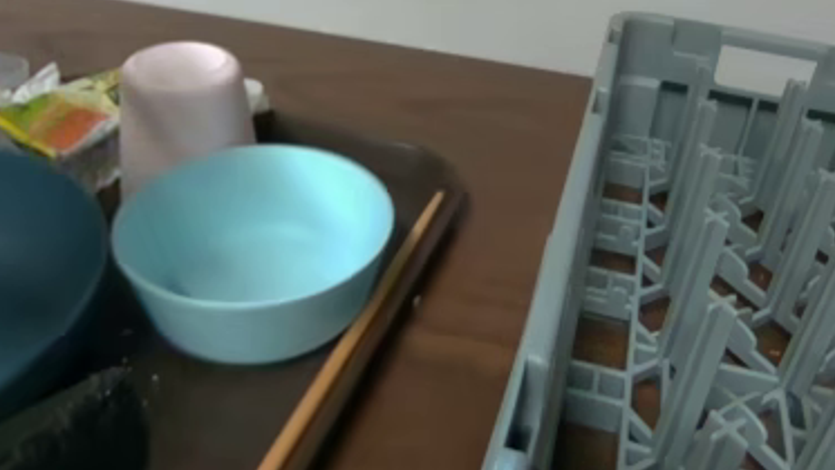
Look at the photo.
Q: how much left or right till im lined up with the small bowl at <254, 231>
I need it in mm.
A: Left 122 millimeters
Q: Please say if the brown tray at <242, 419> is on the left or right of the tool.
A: Left
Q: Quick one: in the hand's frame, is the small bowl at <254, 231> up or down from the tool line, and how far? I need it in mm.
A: Down 116 millimeters
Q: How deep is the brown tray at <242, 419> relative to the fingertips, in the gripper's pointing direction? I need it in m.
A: Roughly 0.141 meters
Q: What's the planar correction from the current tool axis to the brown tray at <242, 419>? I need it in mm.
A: Left 96 millimeters, then down 136 millimeters
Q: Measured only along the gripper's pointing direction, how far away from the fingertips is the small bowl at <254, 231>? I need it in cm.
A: Roughly 25.1 centimeters
